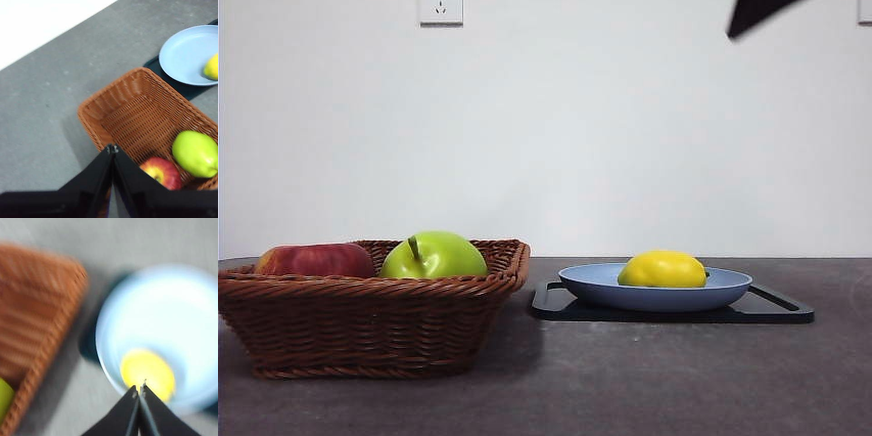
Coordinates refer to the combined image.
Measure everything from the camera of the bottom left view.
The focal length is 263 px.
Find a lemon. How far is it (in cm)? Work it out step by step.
Position in the image: (147, 374)
Edges: (121, 361), (174, 383)
Span in the image = sqrt((174 - 121)^2 + (383 - 361)^2) = 57 px
True span ≈ 7.3 cm
Depth = focal length * true span / span in the image = 263 * 7.3 / 57 = 33.7 cm
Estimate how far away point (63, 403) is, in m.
0.384
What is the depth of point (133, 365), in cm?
33.0
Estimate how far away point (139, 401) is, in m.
0.111
